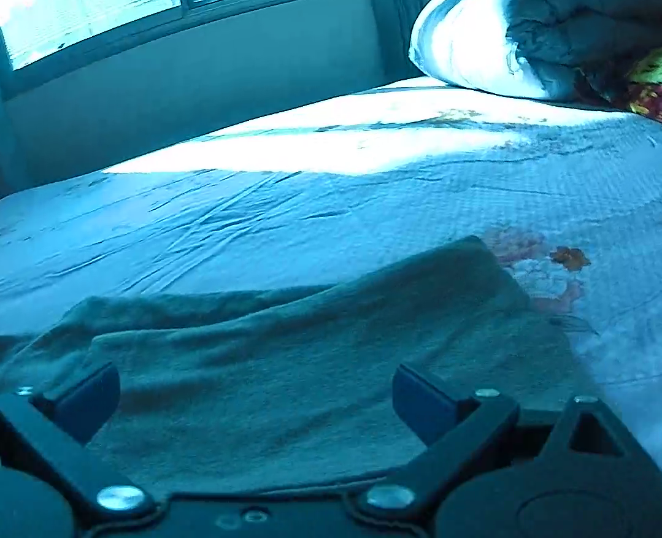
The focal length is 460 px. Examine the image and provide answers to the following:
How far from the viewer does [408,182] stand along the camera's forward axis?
49.9cm

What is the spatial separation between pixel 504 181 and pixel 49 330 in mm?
447

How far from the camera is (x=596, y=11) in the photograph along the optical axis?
27.24 inches

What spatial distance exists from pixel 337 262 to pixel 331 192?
0.578 feet

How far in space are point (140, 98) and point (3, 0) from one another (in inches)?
34.96

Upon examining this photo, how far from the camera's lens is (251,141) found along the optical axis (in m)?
0.930

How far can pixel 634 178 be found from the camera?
38.9 centimetres

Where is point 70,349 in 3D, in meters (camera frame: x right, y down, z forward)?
(-0.185, 0.059, 0.286)

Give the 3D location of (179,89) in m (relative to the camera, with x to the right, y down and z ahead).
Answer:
(-0.556, -0.684, 1.564)

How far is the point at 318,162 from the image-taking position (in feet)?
2.099

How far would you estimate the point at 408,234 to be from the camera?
1.268 feet

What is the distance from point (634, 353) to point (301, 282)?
241 mm

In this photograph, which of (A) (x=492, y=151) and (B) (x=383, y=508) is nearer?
(B) (x=383, y=508)

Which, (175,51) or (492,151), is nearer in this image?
(492,151)

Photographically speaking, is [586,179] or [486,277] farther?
[586,179]

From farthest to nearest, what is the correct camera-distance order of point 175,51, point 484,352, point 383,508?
1. point 175,51
2. point 484,352
3. point 383,508

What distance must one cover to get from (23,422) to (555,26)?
920 mm

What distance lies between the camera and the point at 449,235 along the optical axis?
1.200ft

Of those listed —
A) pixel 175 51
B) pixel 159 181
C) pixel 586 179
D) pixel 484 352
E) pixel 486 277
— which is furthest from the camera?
pixel 175 51

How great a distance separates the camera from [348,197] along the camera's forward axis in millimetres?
501

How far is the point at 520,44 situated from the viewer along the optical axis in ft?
2.242

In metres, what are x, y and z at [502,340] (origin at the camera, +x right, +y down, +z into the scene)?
(0.094, 0.038, 0.235)

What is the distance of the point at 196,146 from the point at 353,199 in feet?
2.291
